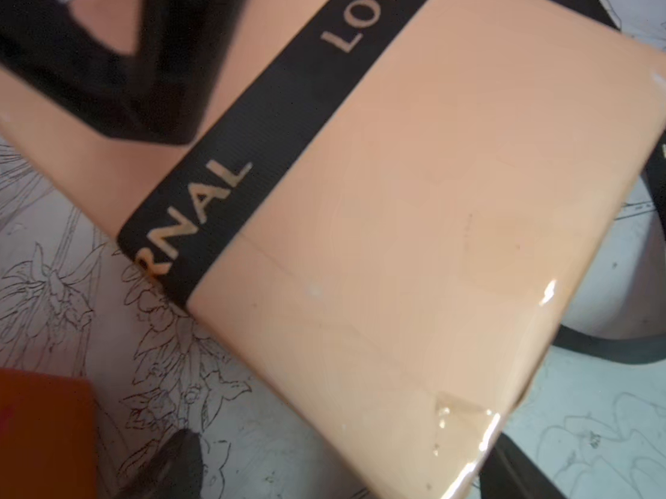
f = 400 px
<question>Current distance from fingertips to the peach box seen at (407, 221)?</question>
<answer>5 centimeters in a straight line.</answer>
